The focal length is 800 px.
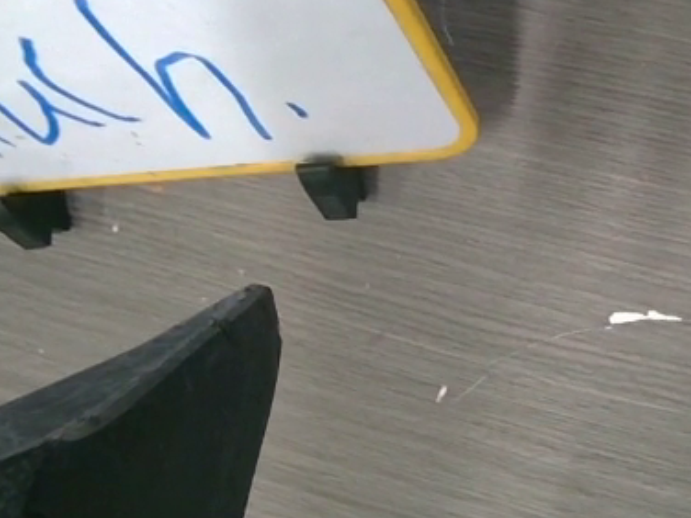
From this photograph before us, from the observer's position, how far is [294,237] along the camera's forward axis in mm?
336

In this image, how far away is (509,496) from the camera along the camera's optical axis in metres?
0.332

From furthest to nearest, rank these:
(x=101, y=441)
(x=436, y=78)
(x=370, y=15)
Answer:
(x=436, y=78) > (x=370, y=15) > (x=101, y=441)

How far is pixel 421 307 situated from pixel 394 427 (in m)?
0.057

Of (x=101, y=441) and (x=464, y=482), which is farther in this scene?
(x=464, y=482)

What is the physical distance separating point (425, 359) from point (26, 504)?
25.7 centimetres

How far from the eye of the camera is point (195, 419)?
0.119 meters

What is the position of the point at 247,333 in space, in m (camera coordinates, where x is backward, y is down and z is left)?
(-0.141, 0.012, 0.016)

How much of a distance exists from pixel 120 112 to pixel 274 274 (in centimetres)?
9.6

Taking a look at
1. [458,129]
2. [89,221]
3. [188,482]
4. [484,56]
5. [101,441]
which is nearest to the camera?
[101,441]

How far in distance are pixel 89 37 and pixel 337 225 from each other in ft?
0.398

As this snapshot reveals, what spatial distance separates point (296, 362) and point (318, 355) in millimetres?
11

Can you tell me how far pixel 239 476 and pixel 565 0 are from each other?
203 millimetres

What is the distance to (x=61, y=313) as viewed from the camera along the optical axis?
395mm

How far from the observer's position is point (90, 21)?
23.2cm

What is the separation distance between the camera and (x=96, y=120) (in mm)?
288

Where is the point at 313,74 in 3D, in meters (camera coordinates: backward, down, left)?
(-0.240, -0.055, 0.009)

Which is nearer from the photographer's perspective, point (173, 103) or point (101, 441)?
point (101, 441)

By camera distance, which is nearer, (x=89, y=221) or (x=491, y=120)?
(x=491, y=120)

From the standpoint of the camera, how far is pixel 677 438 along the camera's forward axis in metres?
0.296

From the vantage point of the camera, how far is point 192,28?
228 mm

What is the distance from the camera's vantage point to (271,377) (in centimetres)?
15.6

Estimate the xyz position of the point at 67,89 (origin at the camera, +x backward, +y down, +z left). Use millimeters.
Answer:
(-270, -54, 86)
